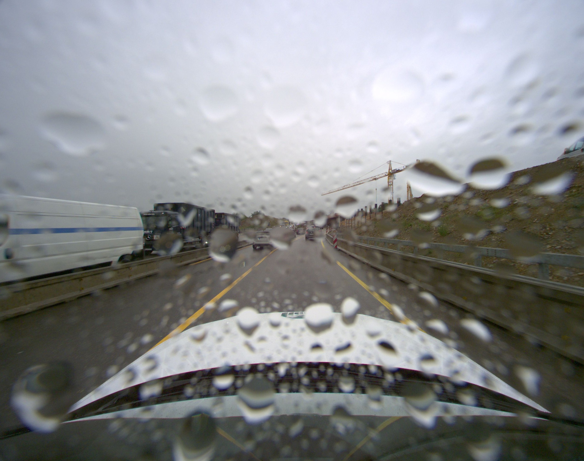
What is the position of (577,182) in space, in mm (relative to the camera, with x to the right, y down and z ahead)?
(11933, -1952, 9254)

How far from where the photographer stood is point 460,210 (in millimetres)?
14233

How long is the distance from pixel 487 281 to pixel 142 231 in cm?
1035

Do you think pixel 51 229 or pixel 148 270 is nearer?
pixel 51 229

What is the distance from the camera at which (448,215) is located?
1453 cm

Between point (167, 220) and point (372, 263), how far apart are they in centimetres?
1561

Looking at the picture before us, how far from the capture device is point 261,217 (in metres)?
17.3

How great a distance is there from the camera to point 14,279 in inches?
181

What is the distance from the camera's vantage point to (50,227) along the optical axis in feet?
17.4

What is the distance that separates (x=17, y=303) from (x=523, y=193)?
729 inches

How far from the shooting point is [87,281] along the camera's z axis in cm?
545

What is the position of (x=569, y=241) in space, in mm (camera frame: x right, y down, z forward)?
(8348, 361, 6681)

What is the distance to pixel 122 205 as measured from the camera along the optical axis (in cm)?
774

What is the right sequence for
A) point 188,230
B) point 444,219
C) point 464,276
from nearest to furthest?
point 464,276
point 444,219
point 188,230

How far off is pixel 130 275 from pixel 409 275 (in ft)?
27.2

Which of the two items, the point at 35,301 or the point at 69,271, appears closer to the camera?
the point at 35,301

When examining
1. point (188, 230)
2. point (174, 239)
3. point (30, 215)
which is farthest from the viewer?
point (188, 230)

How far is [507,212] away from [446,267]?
9.08 meters

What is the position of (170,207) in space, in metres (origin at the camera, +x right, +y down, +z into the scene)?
(-10.03, -1.71, 17.41)

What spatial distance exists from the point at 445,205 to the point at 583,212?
8.64m

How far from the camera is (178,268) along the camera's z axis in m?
9.35

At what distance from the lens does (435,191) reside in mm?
22128
